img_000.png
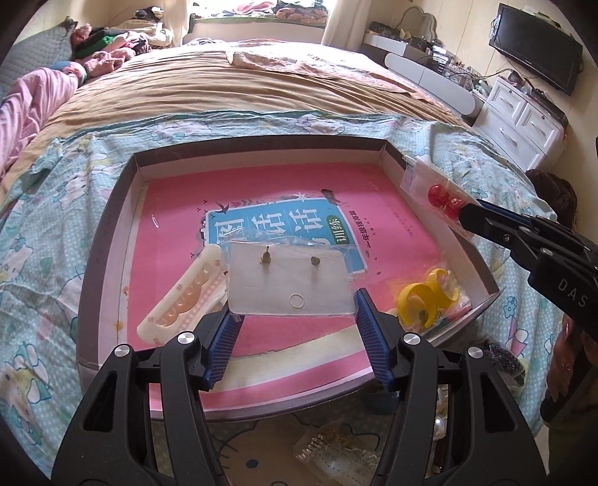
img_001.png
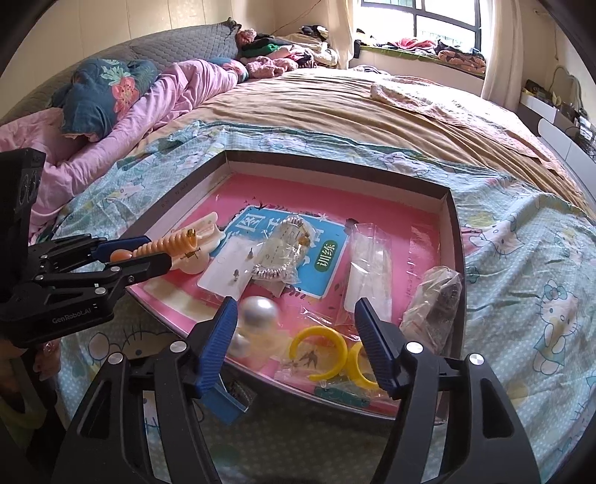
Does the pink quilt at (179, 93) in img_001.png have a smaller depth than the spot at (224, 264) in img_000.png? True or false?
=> false
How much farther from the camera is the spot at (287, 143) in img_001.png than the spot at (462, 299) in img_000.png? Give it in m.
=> 0.211 m
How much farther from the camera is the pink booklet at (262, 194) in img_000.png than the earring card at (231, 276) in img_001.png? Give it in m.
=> 0.035 m
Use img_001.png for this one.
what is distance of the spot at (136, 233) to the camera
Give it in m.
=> 0.207 m
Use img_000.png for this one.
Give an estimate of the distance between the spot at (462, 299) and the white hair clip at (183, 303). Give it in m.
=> 0.219 m
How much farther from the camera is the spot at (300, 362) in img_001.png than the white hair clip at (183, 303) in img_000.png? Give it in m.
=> 0.024 m
